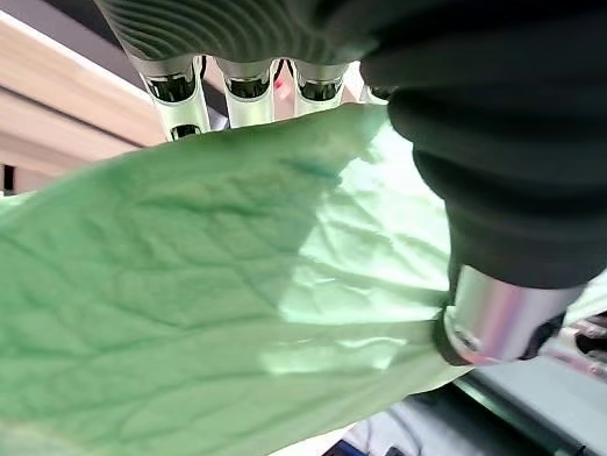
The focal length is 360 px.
Question: If I drew a straight line from pixel (345, 358) to pixel (299, 175), how long would it be, in centimetres? Return JSON.
Answer: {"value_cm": 6.3}

Question: Is pixel (16, 57) nearer the camera than pixel (209, 226), or is it the reverse? Return JSON.
Answer: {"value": "pixel (209, 226)"}

Question: Where along the depth axis is pixel (458, 202), counting from the camera, in centimetres? Return JSON.
Answer: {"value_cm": 6.7}

